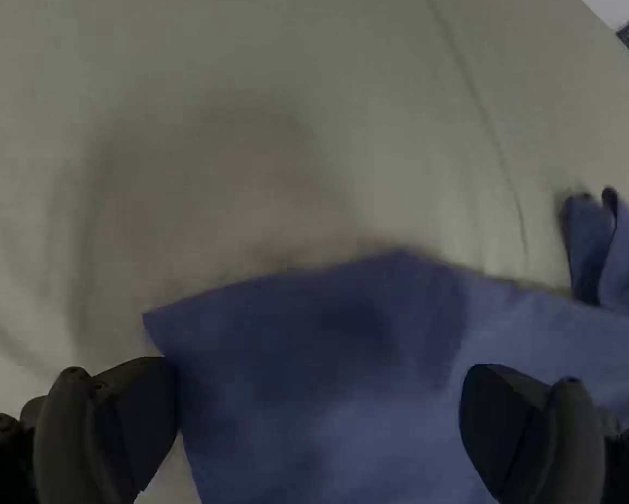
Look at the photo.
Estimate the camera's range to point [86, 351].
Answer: ~97mm
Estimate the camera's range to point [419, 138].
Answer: ~143mm
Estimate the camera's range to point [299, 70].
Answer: ~133mm
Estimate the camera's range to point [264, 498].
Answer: ~104mm
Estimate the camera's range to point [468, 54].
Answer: ~168mm
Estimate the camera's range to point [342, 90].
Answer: ~137mm
